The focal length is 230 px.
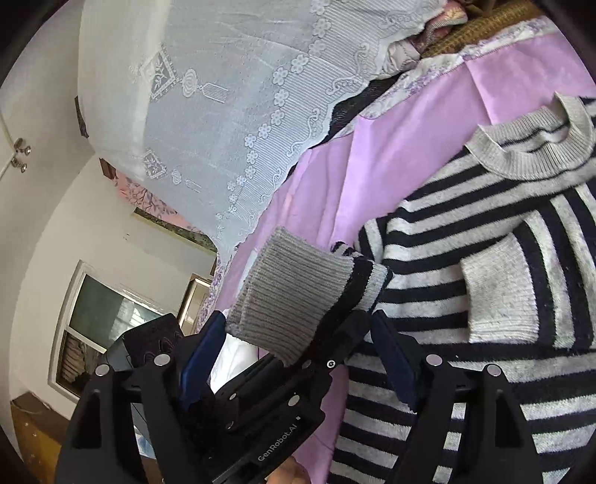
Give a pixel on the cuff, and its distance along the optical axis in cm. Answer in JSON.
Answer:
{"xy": [291, 298], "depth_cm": 12.3}

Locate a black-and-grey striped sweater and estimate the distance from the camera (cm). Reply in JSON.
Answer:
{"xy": [465, 242], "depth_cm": 15.6}

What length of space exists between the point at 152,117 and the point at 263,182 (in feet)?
1.612

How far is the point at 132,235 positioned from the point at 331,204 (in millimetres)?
1775

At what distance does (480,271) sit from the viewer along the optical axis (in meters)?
0.125

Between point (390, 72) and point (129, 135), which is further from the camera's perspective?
point (129, 135)

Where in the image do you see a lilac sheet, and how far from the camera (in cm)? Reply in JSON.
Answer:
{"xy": [372, 167], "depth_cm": 32.3}

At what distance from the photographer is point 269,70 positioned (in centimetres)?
41.7

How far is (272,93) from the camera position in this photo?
18.69 inches

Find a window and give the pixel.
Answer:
(103,317)

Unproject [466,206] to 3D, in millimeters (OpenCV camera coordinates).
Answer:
(152, -43, 166)

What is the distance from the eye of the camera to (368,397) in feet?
0.525

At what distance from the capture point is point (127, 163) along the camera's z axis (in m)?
0.806

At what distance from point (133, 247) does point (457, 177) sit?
1.961 meters

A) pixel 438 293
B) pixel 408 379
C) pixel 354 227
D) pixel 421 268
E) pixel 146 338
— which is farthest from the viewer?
pixel 354 227

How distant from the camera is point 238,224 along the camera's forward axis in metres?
0.926

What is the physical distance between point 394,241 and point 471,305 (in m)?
0.103

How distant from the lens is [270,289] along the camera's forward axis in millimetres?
121

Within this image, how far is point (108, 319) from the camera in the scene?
1.567 meters

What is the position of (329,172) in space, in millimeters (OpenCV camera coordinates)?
(59, -162, 435)

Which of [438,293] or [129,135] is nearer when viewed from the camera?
[438,293]
